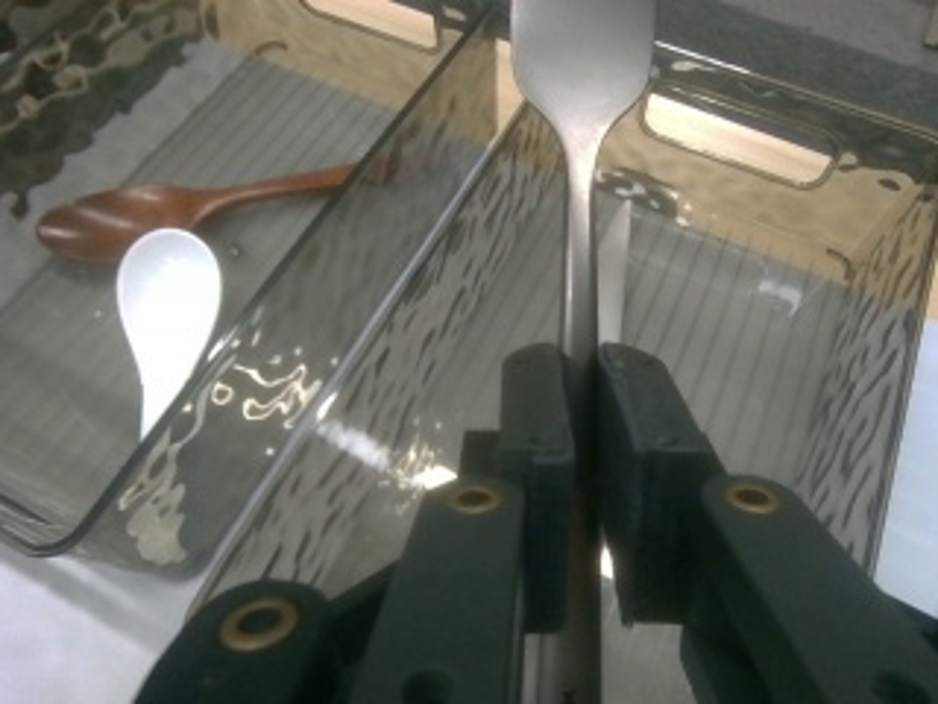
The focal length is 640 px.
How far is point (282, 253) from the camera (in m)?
0.295
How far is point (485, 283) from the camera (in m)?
0.278
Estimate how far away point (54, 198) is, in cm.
28.1
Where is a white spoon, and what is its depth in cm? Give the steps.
Pixel: (171, 286)
Edge pixels: (127, 332), (209, 332)
Span in the image = 209 − 127 = 82 px
Real span ≈ 3.3 cm
Distance = focal length × real span / span in the image = 640 × 3.3 / 82 = 25.8 cm
